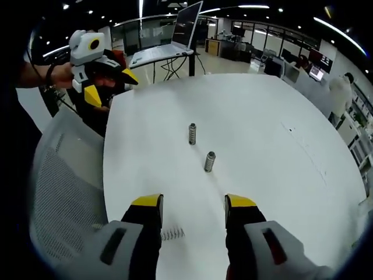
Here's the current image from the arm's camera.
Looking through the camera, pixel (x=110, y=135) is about 313 mm away.
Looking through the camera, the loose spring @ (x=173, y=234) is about 170 mm away.
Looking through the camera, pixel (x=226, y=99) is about 431 mm away.
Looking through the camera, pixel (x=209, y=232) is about 173 mm away.
